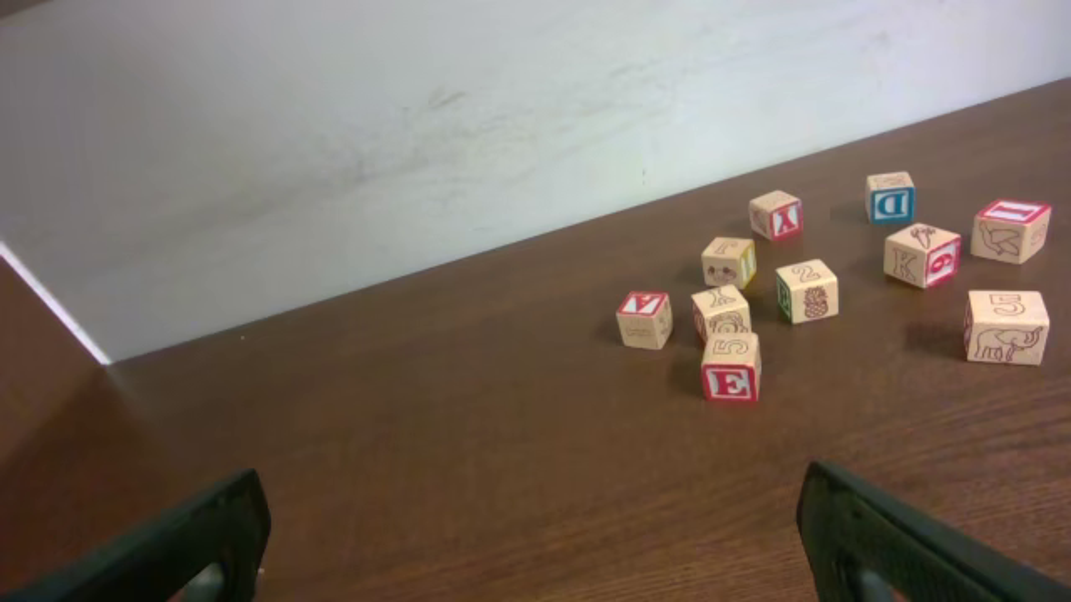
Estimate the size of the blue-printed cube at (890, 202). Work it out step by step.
Real span ≈ 4.0 cm
Edge pixels: (890, 174), (890, 223)
Apparent span = 223 − 174 = 49 px
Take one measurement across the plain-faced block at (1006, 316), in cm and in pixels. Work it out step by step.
Real span ≈ 3.9 cm
Edge pixels: (1006, 291), (1006, 362)
Apparent span = 362 − 291 = 71 px
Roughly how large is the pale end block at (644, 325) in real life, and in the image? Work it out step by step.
Real span ≈ 4.1 cm
Edge pixels: (644, 291), (644, 346)
Apparent span = 346 − 291 = 55 px
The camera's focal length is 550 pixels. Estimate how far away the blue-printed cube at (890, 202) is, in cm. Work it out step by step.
Depth = focal length × real span / apparent span = 550 × 4.0 / 49 = 44.9 cm
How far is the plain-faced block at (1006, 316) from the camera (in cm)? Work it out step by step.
Depth = focal length × real span / apparent span = 550 × 3.9 / 71 = 30.2 cm
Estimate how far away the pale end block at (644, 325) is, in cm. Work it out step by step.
Depth = focal length × real span / apparent span = 550 × 4.1 / 55 = 41.0 cm
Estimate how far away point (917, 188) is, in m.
0.482
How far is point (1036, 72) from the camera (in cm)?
58.8
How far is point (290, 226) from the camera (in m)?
0.613
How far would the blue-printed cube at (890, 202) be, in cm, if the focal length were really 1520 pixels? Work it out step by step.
Depth = focal length × real span / apparent span = 1520 × 4.0 / 49 = 124.1 cm
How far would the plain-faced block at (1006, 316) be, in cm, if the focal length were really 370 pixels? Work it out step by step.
Depth = focal length × real span / apparent span = 370 × 3.9 / 71 = 20.3 cm
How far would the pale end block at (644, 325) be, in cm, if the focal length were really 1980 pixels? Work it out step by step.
Depth = focal length × real span / apparent span = 1980 × 4.1 / 55 = 147.6 cm
